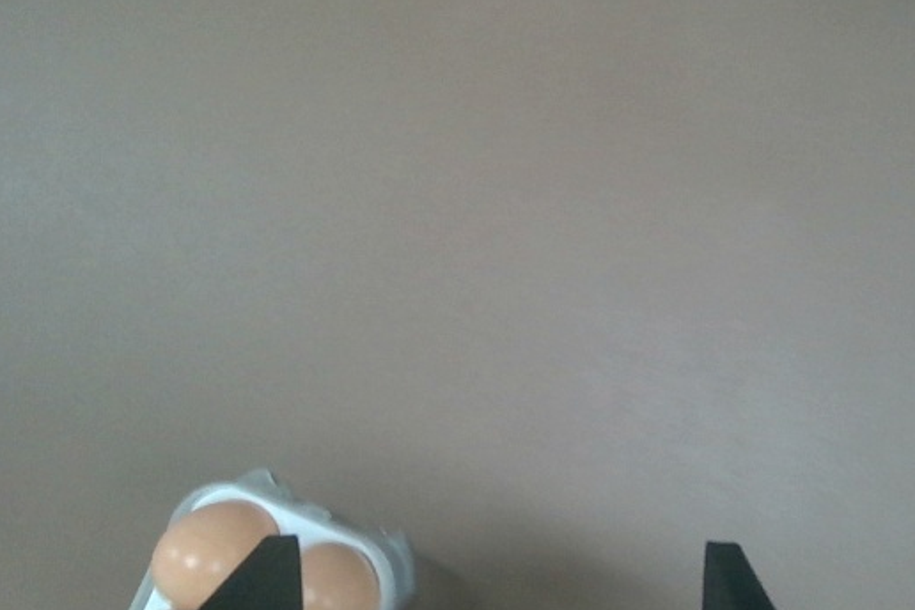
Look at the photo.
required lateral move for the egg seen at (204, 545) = left
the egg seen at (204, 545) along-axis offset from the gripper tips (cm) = 9.1
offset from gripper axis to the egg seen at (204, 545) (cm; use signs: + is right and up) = [-12.1, -4.1]
